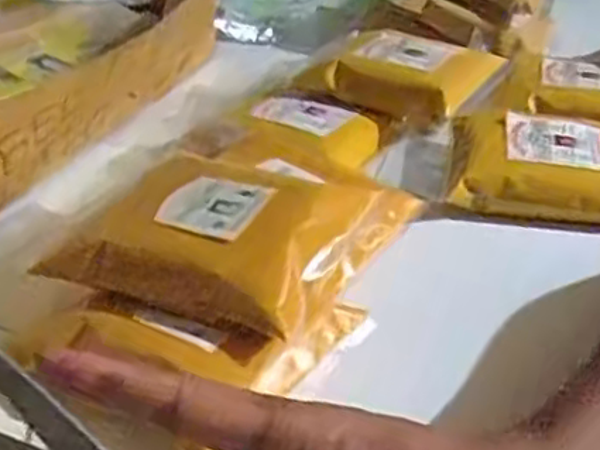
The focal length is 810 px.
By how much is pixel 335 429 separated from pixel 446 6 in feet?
1.68

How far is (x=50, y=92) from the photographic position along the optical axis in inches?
18.04

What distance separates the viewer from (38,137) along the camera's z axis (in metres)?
0.47

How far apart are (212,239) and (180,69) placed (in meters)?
0.29

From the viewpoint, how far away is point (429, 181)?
0.49m

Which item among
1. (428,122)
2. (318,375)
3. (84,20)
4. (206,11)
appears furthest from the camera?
(206,11)

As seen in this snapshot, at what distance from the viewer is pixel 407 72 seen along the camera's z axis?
54.6 cm

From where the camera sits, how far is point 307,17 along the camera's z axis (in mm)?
756

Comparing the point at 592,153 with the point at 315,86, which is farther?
the point at 315,86

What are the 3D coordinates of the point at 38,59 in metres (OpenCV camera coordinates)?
(-0.171, -0.111, 0.557)

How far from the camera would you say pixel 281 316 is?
348 mm

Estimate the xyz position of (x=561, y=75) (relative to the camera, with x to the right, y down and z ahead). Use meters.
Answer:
(0.201, -0.115, 0.601)

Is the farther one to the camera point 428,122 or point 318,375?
point 428,122

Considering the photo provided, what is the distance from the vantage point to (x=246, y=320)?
1.171ft

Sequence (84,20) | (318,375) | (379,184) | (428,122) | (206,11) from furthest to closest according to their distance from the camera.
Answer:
(206,11)
(84,20)
(428,122)
(379,184)
(318,375)

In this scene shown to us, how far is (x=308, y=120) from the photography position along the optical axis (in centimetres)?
54.3

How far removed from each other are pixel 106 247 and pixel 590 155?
29.7 centimetres

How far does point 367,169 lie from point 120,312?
0.18 m

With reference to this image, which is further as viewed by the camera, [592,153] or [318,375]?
[592,153]

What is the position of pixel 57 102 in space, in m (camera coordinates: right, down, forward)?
(-0.134, -0.070, 0.469)

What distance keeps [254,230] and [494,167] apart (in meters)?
0.18

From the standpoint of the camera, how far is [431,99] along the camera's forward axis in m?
0.53

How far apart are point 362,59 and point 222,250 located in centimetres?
24.3
